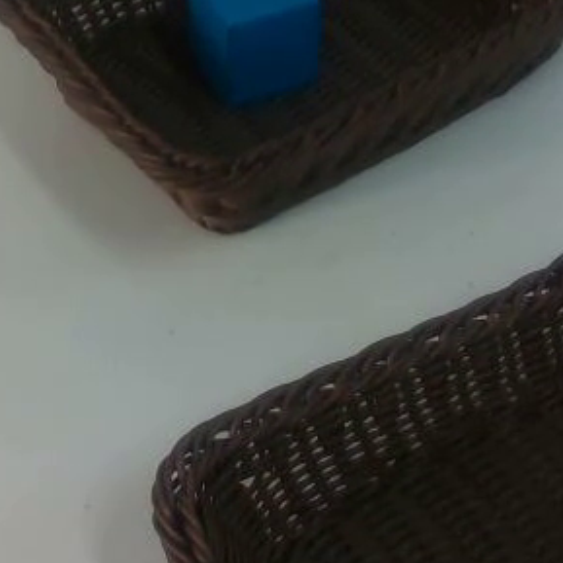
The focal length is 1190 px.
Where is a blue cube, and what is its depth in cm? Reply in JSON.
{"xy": [252, 2], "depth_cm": 56.4}
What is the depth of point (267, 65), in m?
0.583
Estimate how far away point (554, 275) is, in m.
0.479
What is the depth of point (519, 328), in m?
0.473
